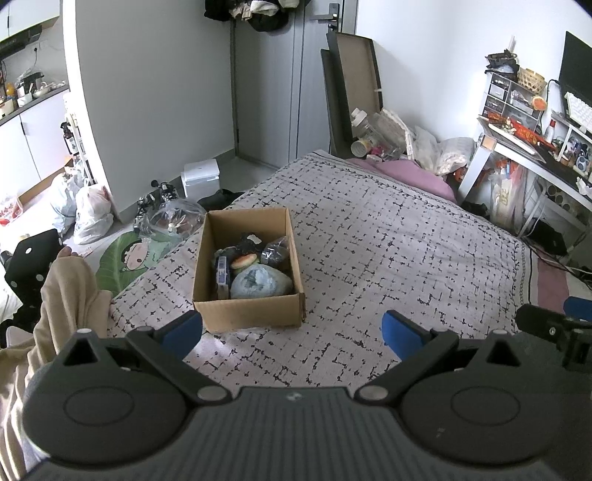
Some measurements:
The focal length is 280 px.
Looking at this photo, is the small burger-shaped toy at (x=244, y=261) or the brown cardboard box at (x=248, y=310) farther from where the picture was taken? small burger-shaped toy
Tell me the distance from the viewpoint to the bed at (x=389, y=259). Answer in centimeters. 54
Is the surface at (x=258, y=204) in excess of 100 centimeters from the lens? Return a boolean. false
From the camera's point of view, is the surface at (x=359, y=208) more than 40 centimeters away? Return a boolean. true
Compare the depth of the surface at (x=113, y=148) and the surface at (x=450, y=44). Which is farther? surface at (x=113, y=148)
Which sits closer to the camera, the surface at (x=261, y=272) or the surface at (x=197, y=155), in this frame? surface at (x=261, y=272)
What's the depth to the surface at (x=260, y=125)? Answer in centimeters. 158
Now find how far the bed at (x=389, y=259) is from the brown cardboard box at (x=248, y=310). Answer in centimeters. 32
